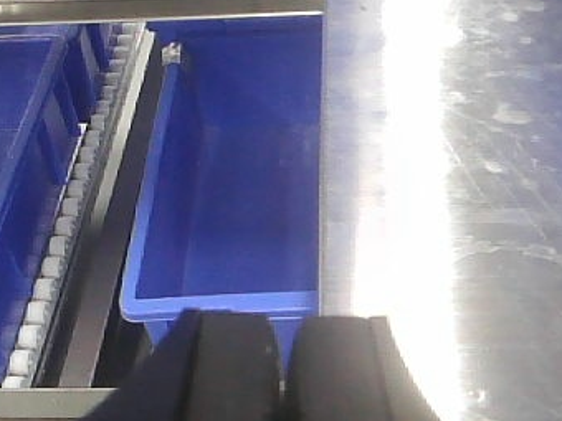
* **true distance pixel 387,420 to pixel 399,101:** 25.3 centimeters
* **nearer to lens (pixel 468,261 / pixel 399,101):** pixel 468,261
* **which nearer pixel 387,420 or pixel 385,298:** pixel 387,420
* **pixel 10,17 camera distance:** 63.3 centimeters
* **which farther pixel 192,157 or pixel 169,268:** pixel 192,157
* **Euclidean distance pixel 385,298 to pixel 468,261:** 3.1 centimeters
